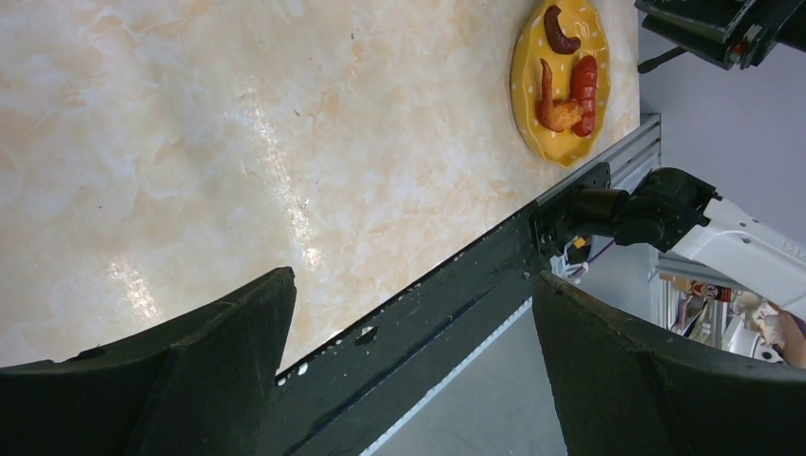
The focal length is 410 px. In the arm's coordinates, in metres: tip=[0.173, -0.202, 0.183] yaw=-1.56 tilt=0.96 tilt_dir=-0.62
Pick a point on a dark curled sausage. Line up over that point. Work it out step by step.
Dark curled sausage: at (564, 45)
Going straight down, the gripper lands at: (245, 227)
Error right in the picture: about 0.348 m
Error up in the picture: about 0.177 m
Picture right, in the arm's axes = (cos(yaw), sin(yaw)) = (cos(-1.56), sin(-1.56)) = (0.011, -1.000)
Picture up, in the arm's axes = (-sin(yaw), cos(yaw)) = (1.000, 0.011)
Move = error right * picture right + error up * picture up = 0.348 * (0.011, -1.000) + 0.177 * (1.000, 0.011) = (0.181, -0.346) m
Goal = tip + move = (0.173, -0.202) + (0.181, -0.346) = (0.354, -0.548) m
Length of the move = sqrt(0.181^2 + (-0.346)^2) = 0.390 m
Lined up to begin with (within 0.02 m)? 0.390 >= 0.02, so no
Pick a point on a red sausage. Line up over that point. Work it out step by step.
Red sausage: at (585, 70)
Going straight down, the gripper lands at: (245, 227)
Error right in the picture: about 0.393 m
Error up in the picture: about 0.156 m
Picture right, in the arm's axes = (cos(yaw), sin(yaw)) = (cos(-1.56), sin(-1.56)) = (0.011, -1.000)
Picture up, in the arm's axes = (-sin(yaw), cos(yaw)) = (1.000, 0.011)
Move = error right * picture right + error up * picture up = 0.393 * (0.011, -1.000) + 0.156 * (1.000, 0.011) = (0.160, -0.391) m
Goal = tip + move = (0.173, -0.202) + (0.160, -0.391) = (0.333, -0.593) m
Length of the move = sqrt(0.160^2 + (-0.391)^2) = 0.422 m
Lined up to begin with (within 0.02 m)? 0.422 >= 0.02, so no
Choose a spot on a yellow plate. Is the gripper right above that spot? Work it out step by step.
Yellow plate: at (564, 147)
Going straight down, the gripper lands at: (245, 227)
Error right in the picture: about 0.387 m
Error up in the picture: about 0.067 m
Picture right, in the arm's axes = (cos(yaw), sin(yaw)) = (cos(-1.56), sin(-1.56)) = (0.011, -1.000)
Picture up, in the arm's axes = (-sin(yaw), cos(yaw)) = (1.000, 0.011)
Move = error right * picture right + error up * picture up = 0.387 * (0.011, -1.000) + 0.067 * (1.000, 0.011) = (0.071, -0.386) m
Goal = tip + move = (0.173, -0.202) + (0.071, -0.386) = (0.244, -0.588) m
Length of the move = sqrt(0.071^2 + (-0.386)^2) = 0.392 m
Lined up (within 0.02 m)? 0.392 >= 0.02, so no
